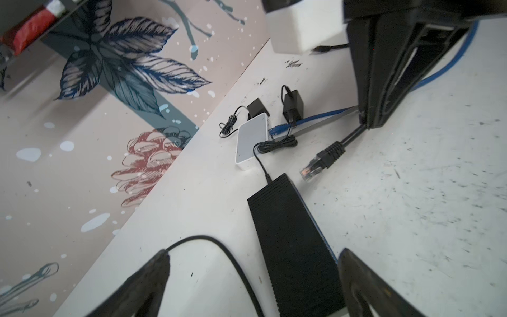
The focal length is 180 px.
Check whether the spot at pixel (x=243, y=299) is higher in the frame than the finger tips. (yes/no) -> No.
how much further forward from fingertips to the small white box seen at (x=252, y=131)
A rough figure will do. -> Still 27cm.
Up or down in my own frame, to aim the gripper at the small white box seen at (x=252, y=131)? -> Shift down.
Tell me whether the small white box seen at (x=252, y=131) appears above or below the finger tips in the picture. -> In the picture, the small white box seen at (x=252, y=131) is above the finger tips.
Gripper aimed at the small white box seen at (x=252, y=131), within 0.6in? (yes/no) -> no
